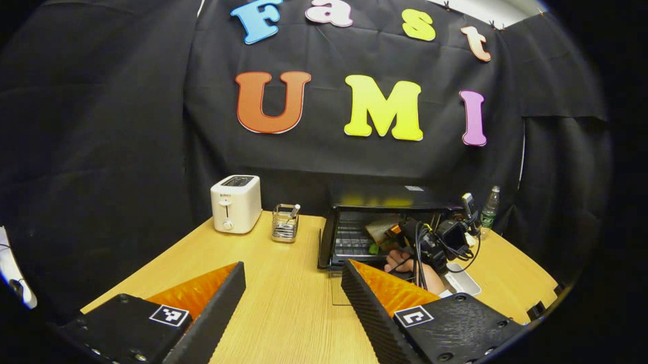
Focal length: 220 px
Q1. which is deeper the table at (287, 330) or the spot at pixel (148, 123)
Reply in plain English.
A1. The spot at pixel (148, 123), I'd say.

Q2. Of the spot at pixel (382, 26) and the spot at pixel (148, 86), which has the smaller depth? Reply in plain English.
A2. The spot at pixel (148, 86) is nearer the lens.

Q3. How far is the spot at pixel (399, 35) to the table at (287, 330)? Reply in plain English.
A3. The distance is about 49.1 inches.

